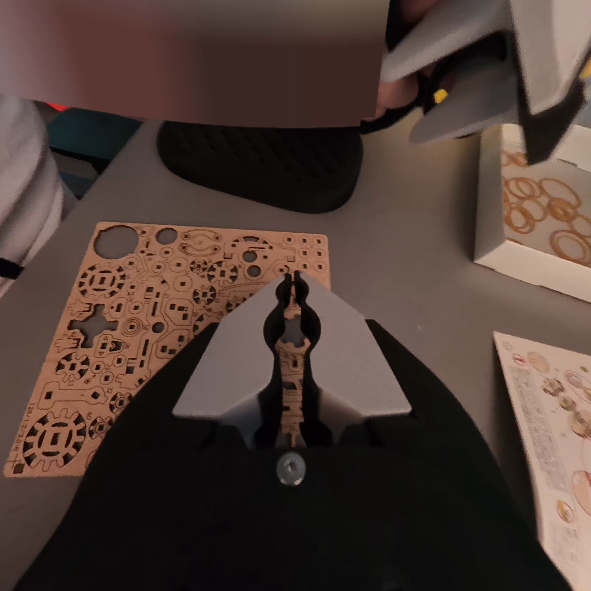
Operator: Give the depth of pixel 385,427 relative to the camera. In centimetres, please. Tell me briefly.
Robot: The depth of pixel 385,427 is 6.1 cm.
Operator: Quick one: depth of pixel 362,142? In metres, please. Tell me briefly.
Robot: The camera sees pixel 362,142 at a depth of 0.248 m.
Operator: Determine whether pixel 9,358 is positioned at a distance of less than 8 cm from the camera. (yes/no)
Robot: No
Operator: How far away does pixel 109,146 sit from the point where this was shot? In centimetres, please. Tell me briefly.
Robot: Looking through the camera, pixel 109,146 is about 37.2 cm away.
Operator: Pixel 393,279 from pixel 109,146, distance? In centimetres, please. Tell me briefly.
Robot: distance from pixel 393,279 to pixel 109,146 is roughly 45.0 cm
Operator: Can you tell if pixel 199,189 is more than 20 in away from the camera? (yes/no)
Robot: No
